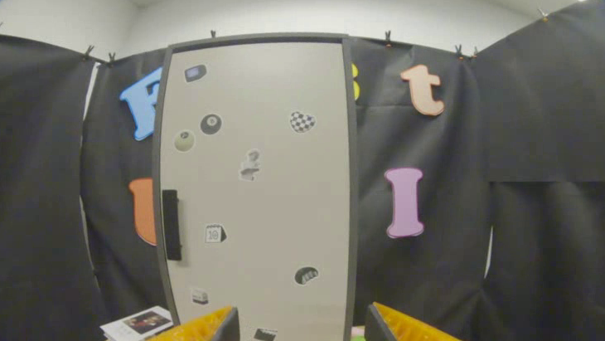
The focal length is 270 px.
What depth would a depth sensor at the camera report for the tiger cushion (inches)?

Tiger cushion not found

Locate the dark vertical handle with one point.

(171, 225)

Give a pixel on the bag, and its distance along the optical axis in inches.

No bag visible

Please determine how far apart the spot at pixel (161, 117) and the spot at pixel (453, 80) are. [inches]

47.8

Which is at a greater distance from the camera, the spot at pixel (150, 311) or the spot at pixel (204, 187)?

spot at pixel (150, 311)

